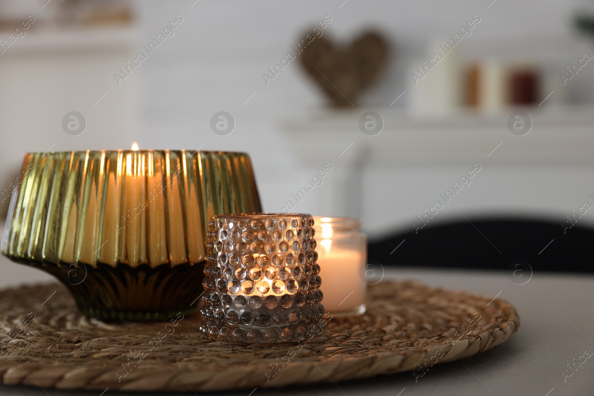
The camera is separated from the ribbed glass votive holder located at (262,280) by 63.1 cm.
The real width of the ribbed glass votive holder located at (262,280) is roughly 8.2 cm.
